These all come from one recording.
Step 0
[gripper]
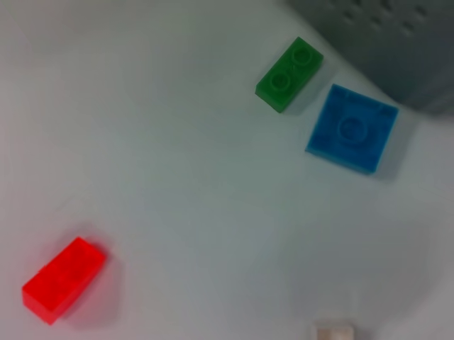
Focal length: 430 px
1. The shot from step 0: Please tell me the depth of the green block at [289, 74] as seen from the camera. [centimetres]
That's 20.3 centimetres.
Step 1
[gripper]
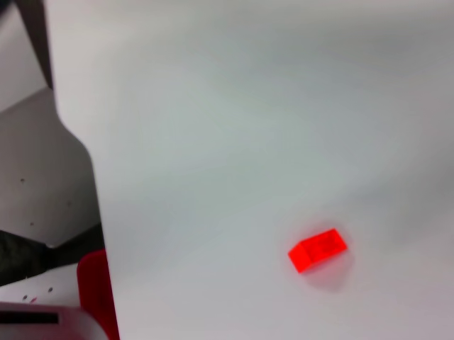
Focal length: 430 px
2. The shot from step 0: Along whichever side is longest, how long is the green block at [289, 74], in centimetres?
Approximately 3.3 centimetres.
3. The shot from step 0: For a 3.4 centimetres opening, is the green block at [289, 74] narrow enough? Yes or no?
yes
